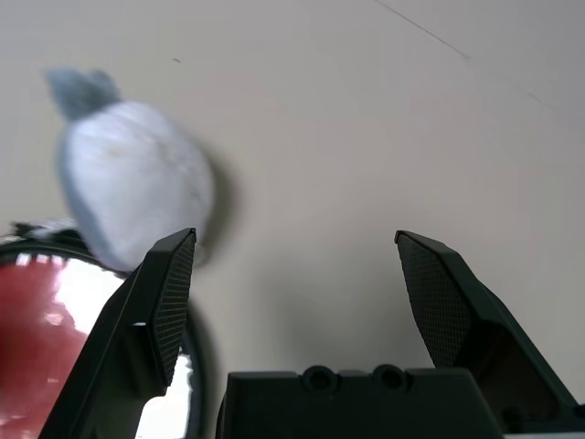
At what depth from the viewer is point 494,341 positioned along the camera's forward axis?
3.16 inches

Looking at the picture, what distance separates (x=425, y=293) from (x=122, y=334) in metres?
0.082

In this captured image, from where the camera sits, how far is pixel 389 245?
0.211 meters

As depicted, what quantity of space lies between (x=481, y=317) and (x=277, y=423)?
0.052m

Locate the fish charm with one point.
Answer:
(132, 182)

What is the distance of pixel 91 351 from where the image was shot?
0.070 m

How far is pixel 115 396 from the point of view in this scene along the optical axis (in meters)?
0.071

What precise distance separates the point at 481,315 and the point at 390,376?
0.031 meters

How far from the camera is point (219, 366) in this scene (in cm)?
18.8

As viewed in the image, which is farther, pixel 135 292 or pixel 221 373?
pixel 221 373

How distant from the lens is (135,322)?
76 mm

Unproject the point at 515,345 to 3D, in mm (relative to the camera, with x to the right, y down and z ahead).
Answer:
(48, 27, 75)

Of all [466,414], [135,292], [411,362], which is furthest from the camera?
[411,362]

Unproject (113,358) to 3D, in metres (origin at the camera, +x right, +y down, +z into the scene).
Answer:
(-0.034, 0.027, 0.070)

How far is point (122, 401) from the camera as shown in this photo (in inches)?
2.89

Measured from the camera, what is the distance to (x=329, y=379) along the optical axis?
61 millimetres
